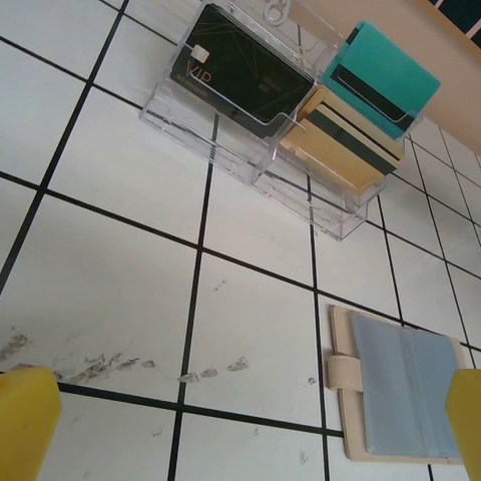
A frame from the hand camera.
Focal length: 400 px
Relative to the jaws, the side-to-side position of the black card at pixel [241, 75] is 0.8 cm left.
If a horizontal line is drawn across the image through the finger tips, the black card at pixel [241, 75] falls above it.
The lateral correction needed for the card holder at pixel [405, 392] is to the right.
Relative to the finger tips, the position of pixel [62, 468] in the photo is lower.
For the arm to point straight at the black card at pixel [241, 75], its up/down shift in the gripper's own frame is 5.4 cm up.
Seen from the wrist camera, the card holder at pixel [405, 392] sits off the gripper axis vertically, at 15.9 cm down.
